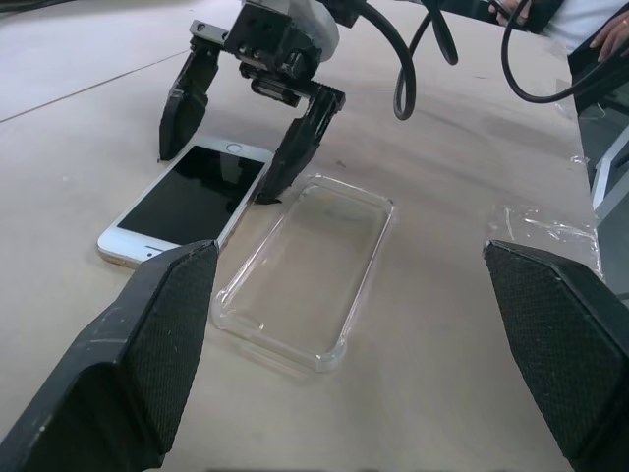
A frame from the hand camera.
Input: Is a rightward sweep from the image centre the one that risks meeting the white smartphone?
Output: no
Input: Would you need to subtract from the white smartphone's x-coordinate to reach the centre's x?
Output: no
